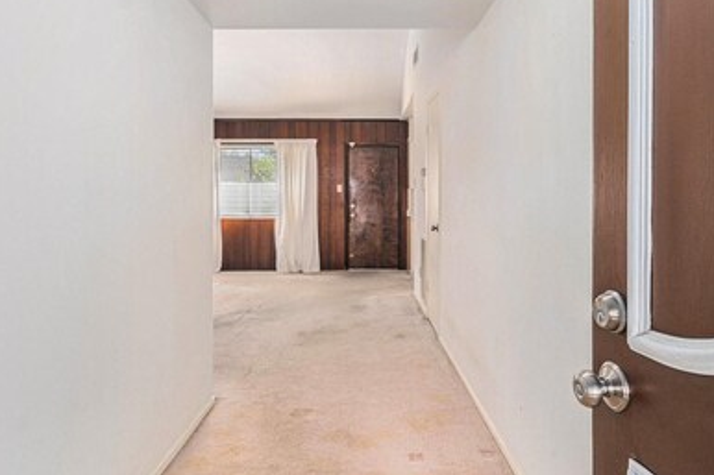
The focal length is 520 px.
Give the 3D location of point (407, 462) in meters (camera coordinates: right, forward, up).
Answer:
(0.21, 2.11, -0.91)

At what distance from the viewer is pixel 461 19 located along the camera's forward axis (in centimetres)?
257

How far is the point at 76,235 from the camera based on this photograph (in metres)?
1.47

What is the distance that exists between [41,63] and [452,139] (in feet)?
8.07

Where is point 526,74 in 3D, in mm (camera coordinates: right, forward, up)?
(629, 1866, 603)

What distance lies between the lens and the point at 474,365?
8.96ft

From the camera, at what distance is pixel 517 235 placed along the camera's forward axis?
2.00m

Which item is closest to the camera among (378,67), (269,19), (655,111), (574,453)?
(655,111)

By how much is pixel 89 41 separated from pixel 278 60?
180 inches

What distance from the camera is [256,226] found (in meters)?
7.73

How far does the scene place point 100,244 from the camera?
1608mm

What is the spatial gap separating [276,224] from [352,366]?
14.9 feet

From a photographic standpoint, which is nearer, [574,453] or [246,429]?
[574,453]

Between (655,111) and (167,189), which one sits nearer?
(655,111)

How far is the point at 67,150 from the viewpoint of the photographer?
1428mm

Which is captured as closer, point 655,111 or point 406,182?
point 655,111

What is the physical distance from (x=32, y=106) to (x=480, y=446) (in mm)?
2037

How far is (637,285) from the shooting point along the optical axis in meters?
0.66

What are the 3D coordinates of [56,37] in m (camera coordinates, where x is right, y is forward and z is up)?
(-0.79, 1.37, 0.53)

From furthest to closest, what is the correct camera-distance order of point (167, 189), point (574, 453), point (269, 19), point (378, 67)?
point (378, 67), point (269, 19), point (167, 189), point (574, 453)

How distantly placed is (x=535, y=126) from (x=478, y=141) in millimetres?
867

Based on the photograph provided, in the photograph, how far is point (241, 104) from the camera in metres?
7.09

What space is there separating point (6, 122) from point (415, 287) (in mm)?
4666
